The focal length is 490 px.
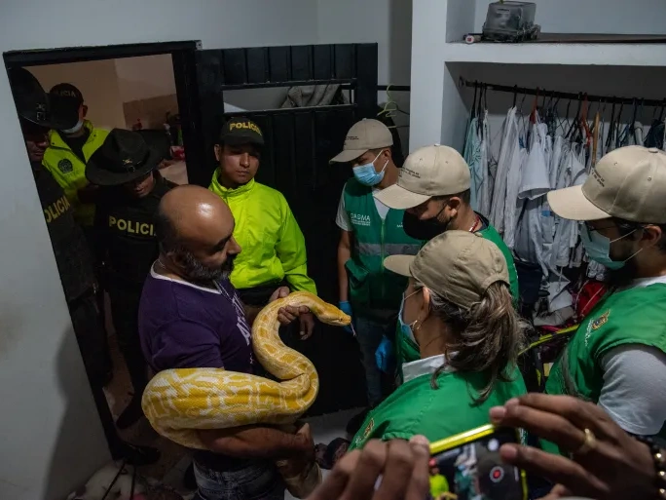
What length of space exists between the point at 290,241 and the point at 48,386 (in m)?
1.28

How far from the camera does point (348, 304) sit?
2.72 m

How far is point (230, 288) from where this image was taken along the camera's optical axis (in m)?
1.82

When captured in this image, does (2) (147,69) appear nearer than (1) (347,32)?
No

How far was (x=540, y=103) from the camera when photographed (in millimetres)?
2912

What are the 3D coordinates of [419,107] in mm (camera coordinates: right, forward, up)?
(459, 2629, 757)

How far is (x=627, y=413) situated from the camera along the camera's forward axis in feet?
4.09

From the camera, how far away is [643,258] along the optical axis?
1427mm

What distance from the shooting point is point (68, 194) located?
285 cm

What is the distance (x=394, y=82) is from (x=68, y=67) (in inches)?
116

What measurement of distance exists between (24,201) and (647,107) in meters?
3.04

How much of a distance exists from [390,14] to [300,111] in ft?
3.52

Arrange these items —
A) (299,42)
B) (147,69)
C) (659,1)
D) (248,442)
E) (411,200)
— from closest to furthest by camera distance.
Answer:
1. (248,442)
2. (411,200)
3. (659,1)
4. (299,42)
5. (147,69)

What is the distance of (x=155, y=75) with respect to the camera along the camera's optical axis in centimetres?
532

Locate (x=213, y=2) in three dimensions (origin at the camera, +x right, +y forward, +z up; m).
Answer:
(-0.62, 2.55, 1.28)

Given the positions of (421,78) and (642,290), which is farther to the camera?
(421,78)

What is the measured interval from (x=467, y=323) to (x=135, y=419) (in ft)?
8.48

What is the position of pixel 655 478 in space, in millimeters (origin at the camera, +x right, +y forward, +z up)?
(428, 654, -302)

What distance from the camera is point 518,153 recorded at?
270 centimetres

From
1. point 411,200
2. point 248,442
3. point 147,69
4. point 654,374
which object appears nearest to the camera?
point 654,374

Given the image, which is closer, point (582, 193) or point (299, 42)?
point (582, 193)

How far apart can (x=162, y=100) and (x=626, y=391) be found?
17.4 feet

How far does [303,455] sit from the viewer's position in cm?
173
